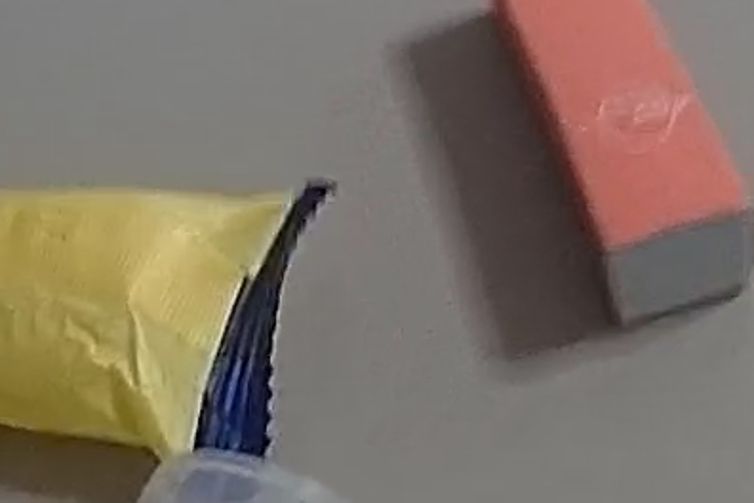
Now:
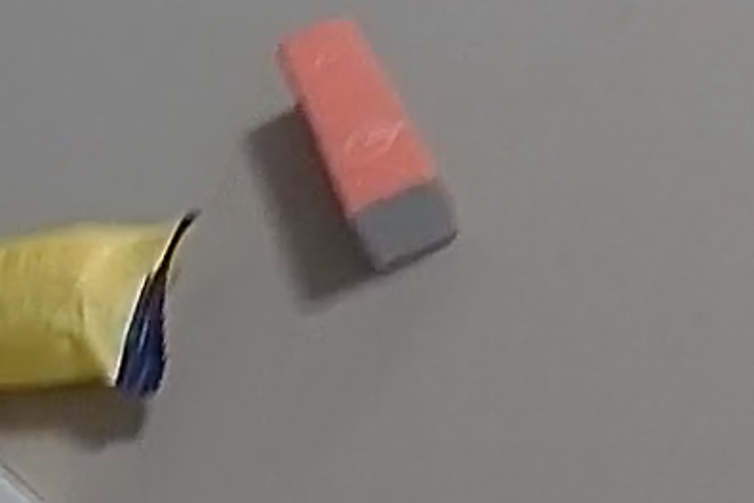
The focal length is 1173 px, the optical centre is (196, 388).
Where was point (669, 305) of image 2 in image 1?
out of view
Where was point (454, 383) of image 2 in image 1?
out of view
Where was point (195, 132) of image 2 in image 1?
[325, 46]
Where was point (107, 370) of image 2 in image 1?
[170, 438]
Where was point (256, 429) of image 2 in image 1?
out of view
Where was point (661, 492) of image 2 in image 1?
out of view
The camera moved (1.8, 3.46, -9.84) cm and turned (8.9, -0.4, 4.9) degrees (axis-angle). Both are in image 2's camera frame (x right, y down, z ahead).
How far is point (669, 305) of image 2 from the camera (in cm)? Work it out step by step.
Match in image 1: out of view, so can't triangulate
Depth by eye ~ 20.8 cm
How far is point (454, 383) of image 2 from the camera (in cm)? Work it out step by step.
Match in image 1: out of view, so can't triangulate
Depth by eye ~ 22.0 cm
